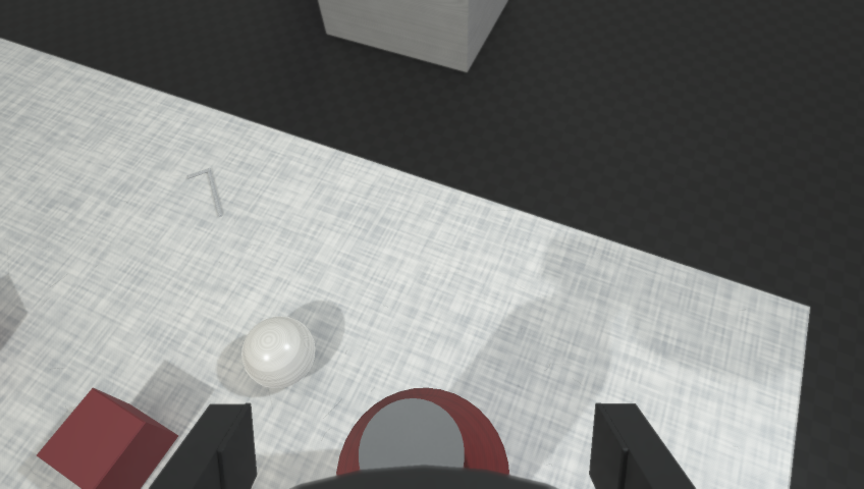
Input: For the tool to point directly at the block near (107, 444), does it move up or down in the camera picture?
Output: Go down.
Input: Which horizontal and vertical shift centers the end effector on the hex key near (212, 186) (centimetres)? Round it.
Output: Shift it 16 cm left and 2 cm up.
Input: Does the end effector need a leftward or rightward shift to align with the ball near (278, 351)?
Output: Pretty sure it's left.
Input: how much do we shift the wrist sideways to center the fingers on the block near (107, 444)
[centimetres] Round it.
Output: Just about 17 cm left.
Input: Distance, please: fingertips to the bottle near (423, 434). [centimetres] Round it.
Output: About 2 cm straight-line.
